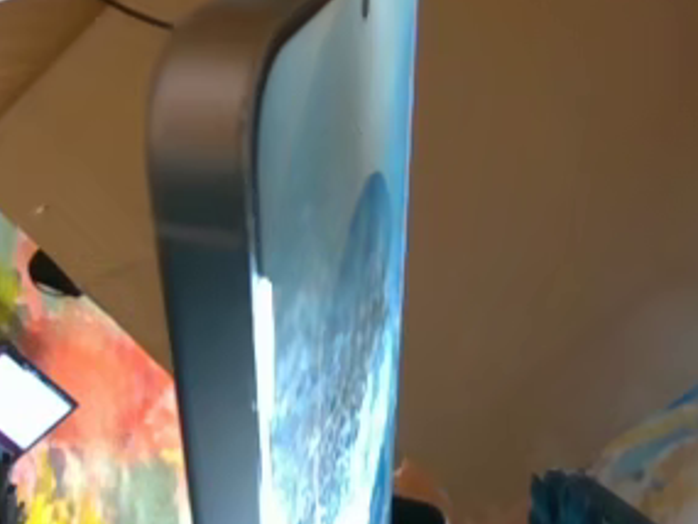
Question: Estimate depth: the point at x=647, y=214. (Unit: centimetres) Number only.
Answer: 90

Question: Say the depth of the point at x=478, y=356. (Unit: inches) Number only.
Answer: 38

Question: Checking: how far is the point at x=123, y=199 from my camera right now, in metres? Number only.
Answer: 0.92

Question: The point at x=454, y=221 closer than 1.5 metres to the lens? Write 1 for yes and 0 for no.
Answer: 1

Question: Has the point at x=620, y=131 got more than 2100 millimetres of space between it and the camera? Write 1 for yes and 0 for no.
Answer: 0

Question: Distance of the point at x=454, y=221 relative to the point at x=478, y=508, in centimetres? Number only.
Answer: 37

